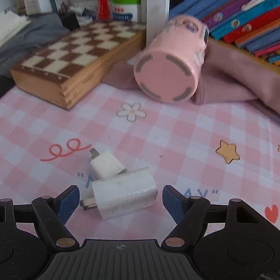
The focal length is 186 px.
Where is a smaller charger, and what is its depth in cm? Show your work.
Position in the image: (107, 165)
Edges: (91, 167), (115, 157)
Apparent size = √((115 − 91)² + (167 − 157)²) = 26 px
Physical size ≈ 2.5 cm
Distance = focal length × physical size / apparent size = 186 × 2.5 / 26 = 17.9 cm
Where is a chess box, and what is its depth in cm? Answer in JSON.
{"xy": [76, 60], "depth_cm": 25.8}
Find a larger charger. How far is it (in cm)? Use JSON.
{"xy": [125, 195], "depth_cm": 14.3}
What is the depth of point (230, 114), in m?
0.247
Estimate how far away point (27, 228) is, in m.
0.153
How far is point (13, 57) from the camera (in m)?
0.308
